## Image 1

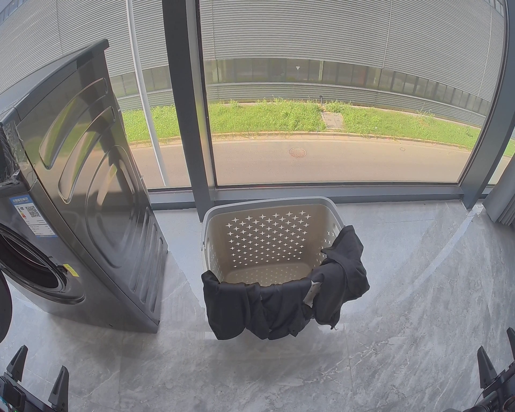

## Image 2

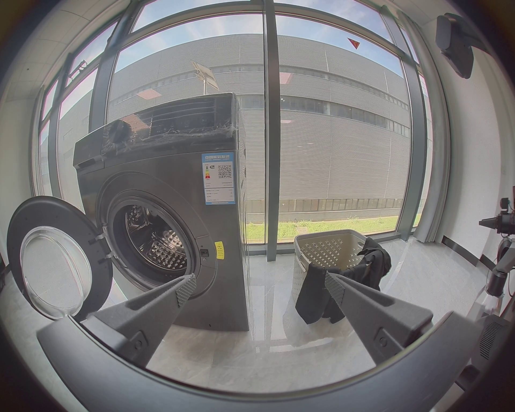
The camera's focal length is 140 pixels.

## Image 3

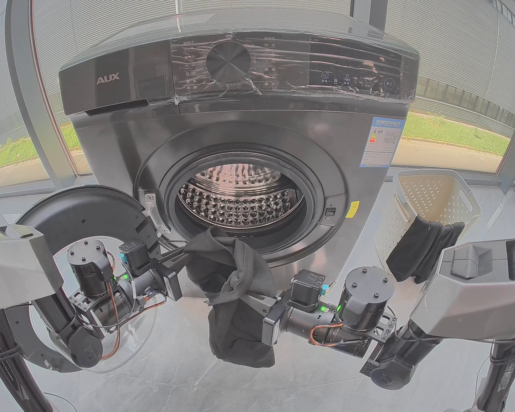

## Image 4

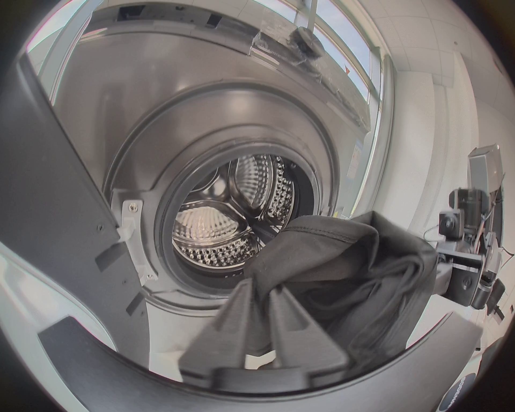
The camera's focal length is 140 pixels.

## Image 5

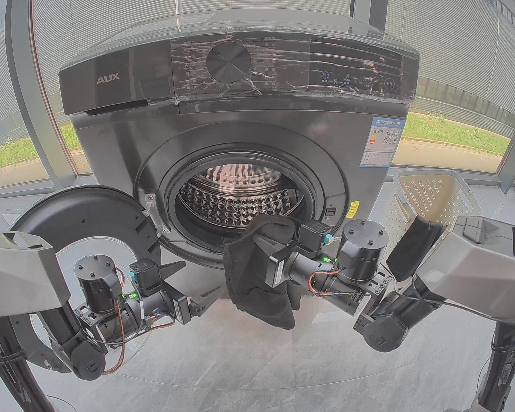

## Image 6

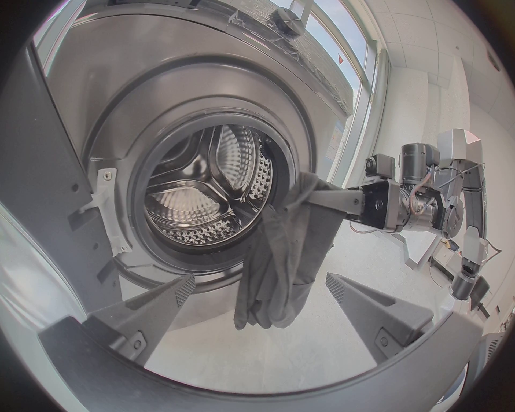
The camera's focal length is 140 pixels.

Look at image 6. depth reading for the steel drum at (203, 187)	19.5 in.
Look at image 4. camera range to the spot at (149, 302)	6.7 in.
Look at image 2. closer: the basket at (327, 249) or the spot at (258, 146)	The basket at (327, 249).
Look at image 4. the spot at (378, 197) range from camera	68.4 in.
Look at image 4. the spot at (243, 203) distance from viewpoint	21.9 in.
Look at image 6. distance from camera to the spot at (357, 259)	37.6 in.
